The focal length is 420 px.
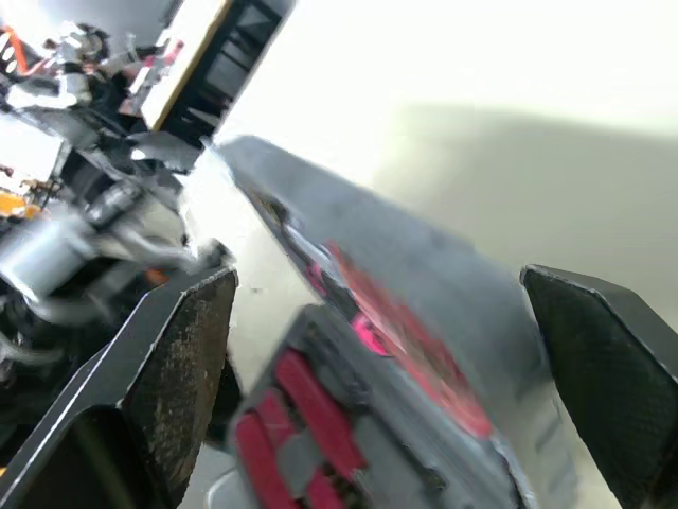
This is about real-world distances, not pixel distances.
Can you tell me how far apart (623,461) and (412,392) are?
5.65 inches

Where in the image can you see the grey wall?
(350,234)

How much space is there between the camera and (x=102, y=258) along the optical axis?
0.23 metres

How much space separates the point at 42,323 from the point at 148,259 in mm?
69

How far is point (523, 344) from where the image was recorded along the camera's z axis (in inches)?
3.25

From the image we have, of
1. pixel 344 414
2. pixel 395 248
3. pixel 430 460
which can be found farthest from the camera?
pixel 344 414

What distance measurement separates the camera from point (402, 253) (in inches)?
3.80

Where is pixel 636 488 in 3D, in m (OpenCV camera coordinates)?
(0.045, 0.035, 0.062)

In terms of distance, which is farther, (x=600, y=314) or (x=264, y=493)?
(x=264, y=493)

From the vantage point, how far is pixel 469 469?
171mm

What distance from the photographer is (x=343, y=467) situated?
0.729 ft

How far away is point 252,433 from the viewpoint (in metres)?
0.29

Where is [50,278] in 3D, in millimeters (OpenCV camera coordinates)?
(-150, 12, 213)

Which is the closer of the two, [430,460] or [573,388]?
[573,388]

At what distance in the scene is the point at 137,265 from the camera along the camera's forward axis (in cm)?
24.1

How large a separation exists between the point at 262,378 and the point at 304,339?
5.0 cm

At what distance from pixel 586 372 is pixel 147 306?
7.7cm

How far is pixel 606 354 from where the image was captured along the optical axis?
68 millimetres
